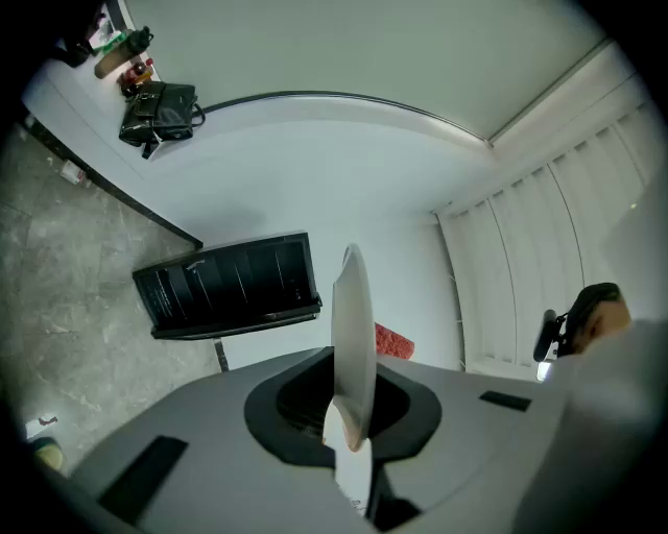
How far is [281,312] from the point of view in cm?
74.9

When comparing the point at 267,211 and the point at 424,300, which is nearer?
the point at 267,211

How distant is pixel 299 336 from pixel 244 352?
539 millimetres

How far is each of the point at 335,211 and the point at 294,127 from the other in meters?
0.843

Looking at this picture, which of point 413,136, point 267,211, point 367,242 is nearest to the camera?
point 413,136

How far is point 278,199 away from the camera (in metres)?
1.002

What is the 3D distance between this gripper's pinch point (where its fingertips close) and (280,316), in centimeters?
72.8

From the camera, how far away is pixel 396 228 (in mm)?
1695

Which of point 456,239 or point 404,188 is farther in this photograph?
point 456,239

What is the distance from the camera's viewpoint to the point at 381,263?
5.224 feet

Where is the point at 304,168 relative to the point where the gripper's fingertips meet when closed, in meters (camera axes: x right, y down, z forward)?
(-0.190, -0.606, 0.679)

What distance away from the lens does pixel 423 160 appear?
0.851m

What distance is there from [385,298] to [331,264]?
0.647 meters

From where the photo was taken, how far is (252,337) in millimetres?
1263

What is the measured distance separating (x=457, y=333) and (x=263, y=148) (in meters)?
2.551

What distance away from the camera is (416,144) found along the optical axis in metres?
0.717

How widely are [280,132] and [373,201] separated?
3.141ft

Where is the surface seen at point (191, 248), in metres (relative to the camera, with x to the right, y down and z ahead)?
(-1.318, -0.166, 1.129)

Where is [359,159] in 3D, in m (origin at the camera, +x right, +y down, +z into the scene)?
(0.131, -0.621, 0.796)

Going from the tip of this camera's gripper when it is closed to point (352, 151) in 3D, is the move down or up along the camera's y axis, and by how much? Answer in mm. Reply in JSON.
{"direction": "up", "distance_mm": 675}

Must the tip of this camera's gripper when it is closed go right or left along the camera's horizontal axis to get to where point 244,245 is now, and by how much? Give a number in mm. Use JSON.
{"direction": "left", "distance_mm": 433}

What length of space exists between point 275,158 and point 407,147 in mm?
737

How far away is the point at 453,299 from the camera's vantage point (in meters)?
1.689

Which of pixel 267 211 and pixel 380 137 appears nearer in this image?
pixel 380 137

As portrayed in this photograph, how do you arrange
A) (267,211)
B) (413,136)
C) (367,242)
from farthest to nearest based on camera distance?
(367,242), (267,211), (413,136)

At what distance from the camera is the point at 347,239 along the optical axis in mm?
1564

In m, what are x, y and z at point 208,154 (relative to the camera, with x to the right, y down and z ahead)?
(-0.577, -0.505, 0.499)
